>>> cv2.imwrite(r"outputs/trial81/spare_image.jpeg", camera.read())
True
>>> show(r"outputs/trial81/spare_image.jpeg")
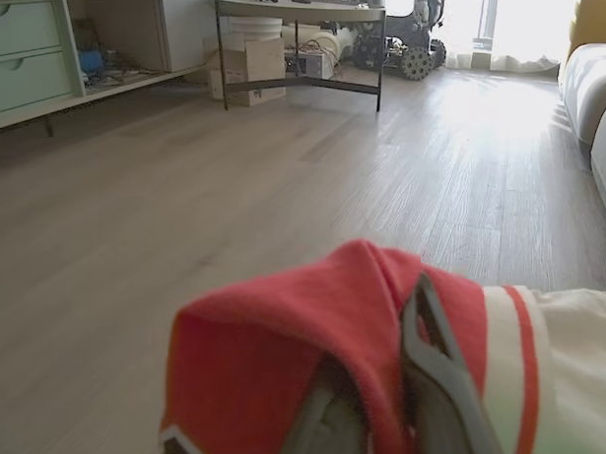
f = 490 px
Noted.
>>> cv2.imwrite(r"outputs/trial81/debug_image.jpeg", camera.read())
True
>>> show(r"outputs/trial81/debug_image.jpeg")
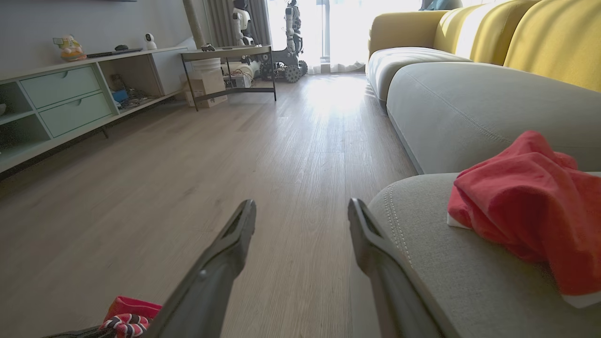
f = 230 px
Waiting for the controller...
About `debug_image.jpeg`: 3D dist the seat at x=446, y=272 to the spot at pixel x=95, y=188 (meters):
1.4
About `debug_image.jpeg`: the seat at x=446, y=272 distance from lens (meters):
0.2
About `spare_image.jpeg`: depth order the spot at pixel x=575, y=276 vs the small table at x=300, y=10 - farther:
small table at x=300, y=10
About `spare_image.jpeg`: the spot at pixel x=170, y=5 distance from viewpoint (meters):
2.2
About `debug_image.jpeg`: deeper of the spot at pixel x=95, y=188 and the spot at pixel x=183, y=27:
spot at pixel x=183, y=27
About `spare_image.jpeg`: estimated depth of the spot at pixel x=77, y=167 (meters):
1.8
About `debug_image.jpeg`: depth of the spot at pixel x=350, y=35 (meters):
3.4
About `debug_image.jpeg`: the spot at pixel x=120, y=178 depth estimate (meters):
1.2
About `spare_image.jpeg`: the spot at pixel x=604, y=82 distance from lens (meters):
1.6
